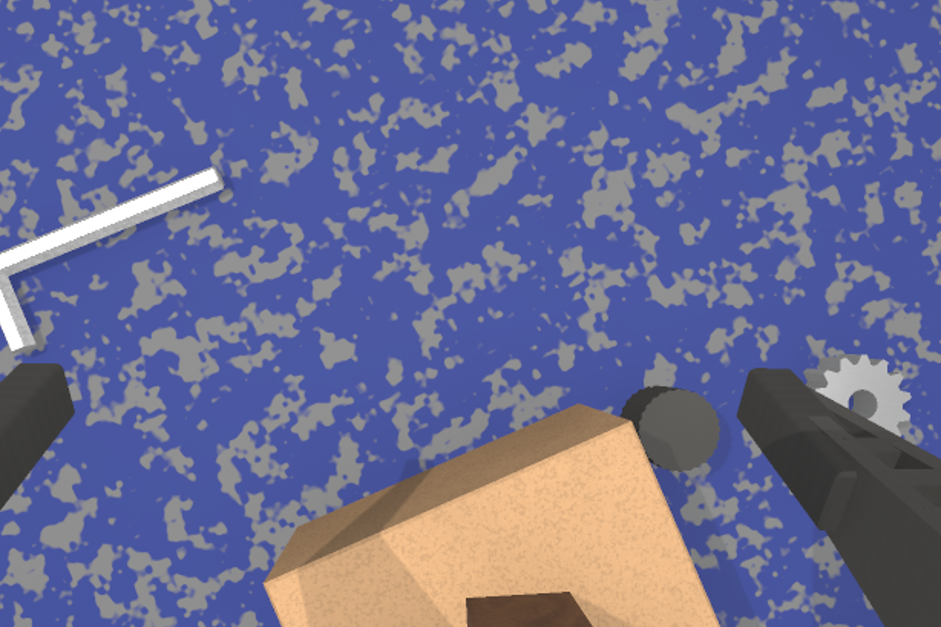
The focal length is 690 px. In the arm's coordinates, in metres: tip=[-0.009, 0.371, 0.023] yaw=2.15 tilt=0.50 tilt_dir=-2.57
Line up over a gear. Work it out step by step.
Gear: pixel (865, 387)
Where the gripper would land: (408, 369)
Gap right in the picture: about 0.136 m
Gap up in the picture: about -0.003 m
Picture right, in the arm's axes = (cos(yaw), sin(yaw)) = (cos(2.15), sin(2.15)) = (-0.547, 0.837)
Picture up, in the arm's axes = (-sin(yaw), cos(yaw)) = (-0.837, -0.547)
Move = gap right * picture right + gap up * picture up = 0.136 * (-0.547, 0.837) + (-0.003) * (-0.837, -0.547) = (-0.072, 0.115) m
Target = tip + move = (-0.009, 0.371) + (-0.072, 0.115) = (-0.081, 0.486) m
Distance to move = sqrt((-0.072)^2 + 0.115^2) = 0.136 m
Lined up to begin with (within 0.02 m)? 0.136 >= 0.02, so no
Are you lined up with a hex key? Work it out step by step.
Hex key: pixel (75, 238)
Where the gripper would land: (408, 369)
Gap right in the picture: about -0.098 m
Gap up in the picture: about 0.038 m
Picture right, in the arm's axes = (cos(yaw), sin(yaw)) = (cos(2.15), sin(2.15)) = (-0.547, 0.837)
Picture up, in the arm's axes = (-sin(yaw), cos(yaw)) = (-0.837, -0.547)
Move = gap right * picture right + gap up * picture up = -0.098 * (-0.547, 0.837) + 0.038 * (-0.837, -0.547) = (0.022, -0.103) m
Target = tip + move = (-0.009, 0.371) + (0.022, -0.103) = (0.013, 0.268) m
Distance to move = sqrt(0.022^2 + (-0.103)^2) = 0.105 m
Lined up (within 0.02 m)? 0.105 >= 0.02, so no
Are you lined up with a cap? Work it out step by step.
Cap: pixel (673, 426)
Where the gripper would land: (408, 369)
Gap right in the picture: about 0.076 m
Gap up in the picture: about -0.015 m
Picture right, in the arm's axes = (cos(yaw), sin(yaw)) = (cos(2.15), sin(2.15)) = (-0.547, 0.837)
Picture up, in the arm's axes = (-sin(yaw), cos(yaw)) = (-0.837, -0.547)
Move = gap right * picture right + gap up * picture up = 0.076 * (-0.547, 0.837) + (-0.015) * (-0.837, -0.547) = (-0.029, 0.072) m
Target = tip + move = (-0.009, 0.371) + (-0.029, 0.072) = (-0.038, 0.443) m
Distance to move = sqrt((-0.029)^2 + 0.072^2) = 0.078 m
Lined up (within 0.02 m)? 0.078 >= 0.02, so no
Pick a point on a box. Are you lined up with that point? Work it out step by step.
Box: pixel (501, 537)
Where the gripper would land: (408, 369)
Gap right in the picture: about 0.022 m
Gap up in the picture: about -0.037 m
Picture right, in the arm's axes = (cos(yaw), sin(yaw)) = (cos(2.15), sin(2.15)) = (-0.547, 0.837)
Picture up, in the arm's axes = (-sin(yaw), cos(yaw)) = (-0.837, -0.547)
Move = gap right * picture right + gap up * picture up = 0.022 * (-0.547, 0.837) + (-0.037) * (-0.837, -0.547) = (0.019, 0.039) m
Target = tip + move = (-0.009, 0.371) + (0.019, 0.039) = (0.010, 0.410) m
Distance to move = sqrt(0.019^2 + 0.039^2) = 0.043 m
Lined up (within 0.02 m)? 0.043 >= 0.02, so no
